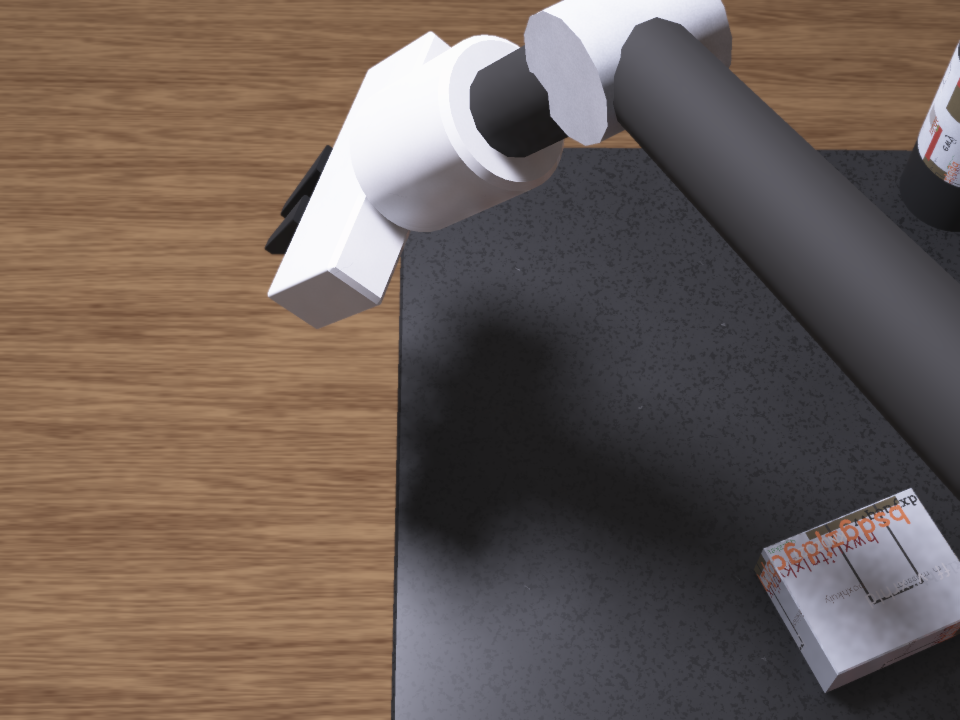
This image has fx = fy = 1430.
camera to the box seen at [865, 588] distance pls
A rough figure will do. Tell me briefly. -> Approximately 70 centimeters.
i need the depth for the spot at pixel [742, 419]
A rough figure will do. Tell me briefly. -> Around 78 centimeters.
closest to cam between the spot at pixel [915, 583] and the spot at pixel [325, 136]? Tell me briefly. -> The spot at pixel [915, 583] is closest.
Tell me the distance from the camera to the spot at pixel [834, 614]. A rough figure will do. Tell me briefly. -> It's 70 centimeters away.
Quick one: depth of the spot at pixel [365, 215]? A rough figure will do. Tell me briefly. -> That's 61 centimeters.
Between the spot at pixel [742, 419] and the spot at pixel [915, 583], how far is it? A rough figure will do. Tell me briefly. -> approx 13 centimeters
